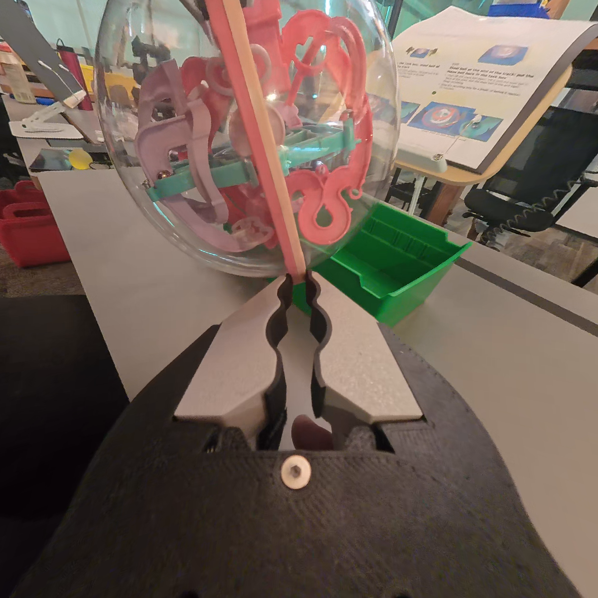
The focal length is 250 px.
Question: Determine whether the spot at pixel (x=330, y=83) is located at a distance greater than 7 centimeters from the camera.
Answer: Yes

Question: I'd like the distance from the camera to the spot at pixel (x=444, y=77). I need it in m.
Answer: 0.42 meters

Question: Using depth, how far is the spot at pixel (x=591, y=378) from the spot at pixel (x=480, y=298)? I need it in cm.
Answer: 16 centimeters

